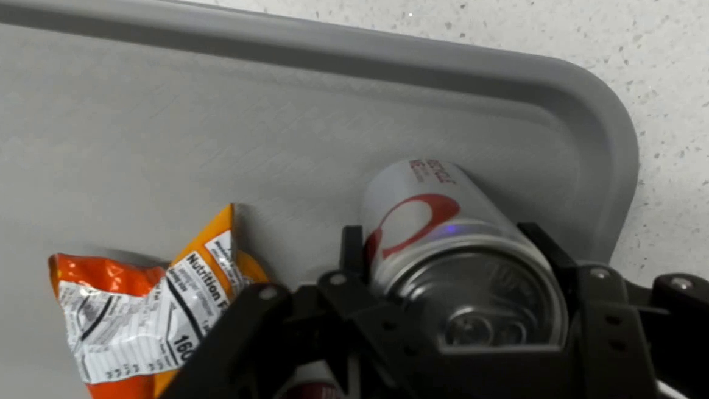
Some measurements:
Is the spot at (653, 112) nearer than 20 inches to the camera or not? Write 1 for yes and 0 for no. 1
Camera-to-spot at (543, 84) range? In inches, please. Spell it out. eight inches
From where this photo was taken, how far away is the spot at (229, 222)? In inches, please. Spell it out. eight inches
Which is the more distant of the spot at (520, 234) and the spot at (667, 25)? the spot at (667, 25)
